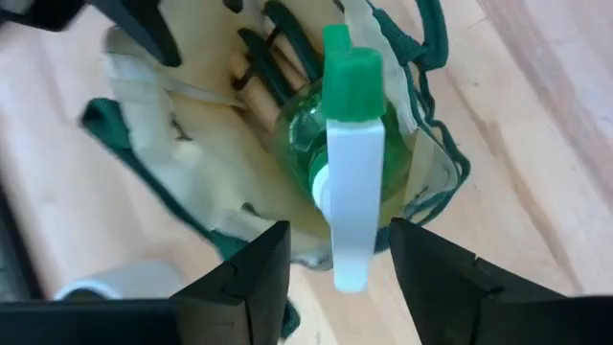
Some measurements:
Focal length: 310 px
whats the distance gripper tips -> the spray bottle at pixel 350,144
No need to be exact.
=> Approximately 4 cm.
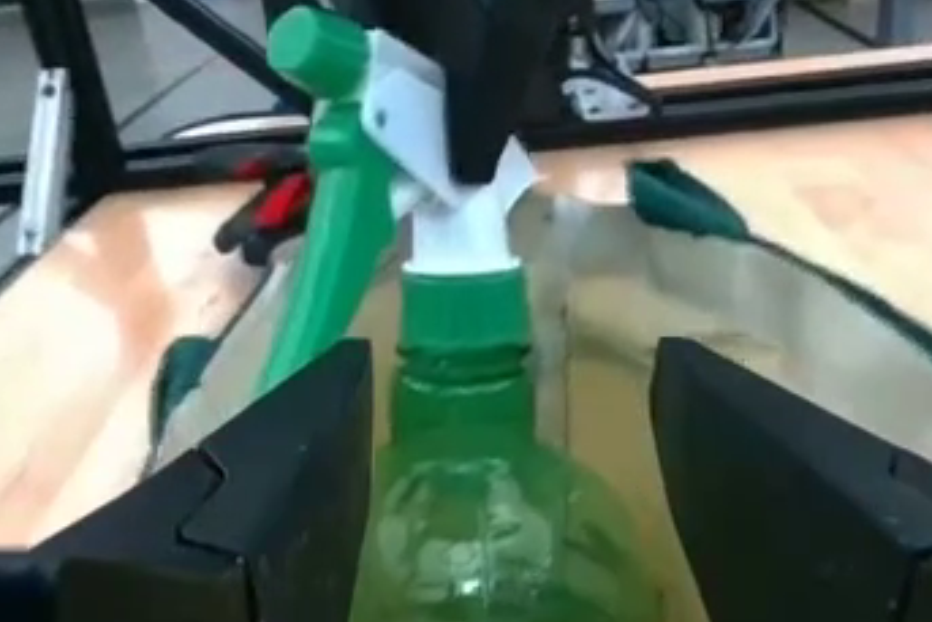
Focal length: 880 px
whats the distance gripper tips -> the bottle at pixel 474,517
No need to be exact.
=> Approximately 8 cm.
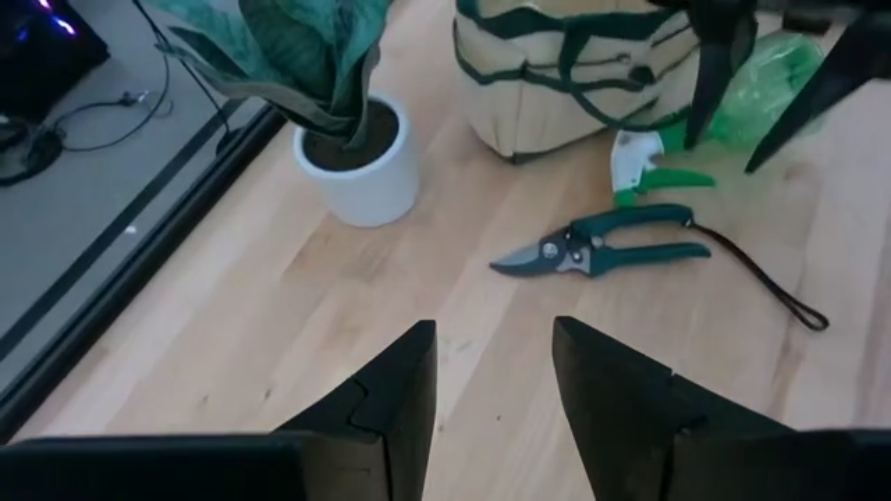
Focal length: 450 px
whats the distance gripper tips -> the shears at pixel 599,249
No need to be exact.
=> Approximately 27 cm.
